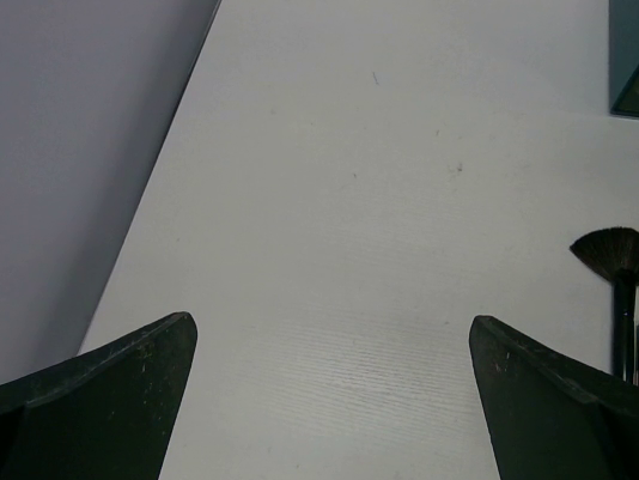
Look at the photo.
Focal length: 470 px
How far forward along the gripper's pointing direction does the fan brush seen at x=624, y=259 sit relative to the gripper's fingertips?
Roughly 16.4 centimeters ahead of the tips.

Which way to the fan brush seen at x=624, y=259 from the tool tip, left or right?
Right, that's it.

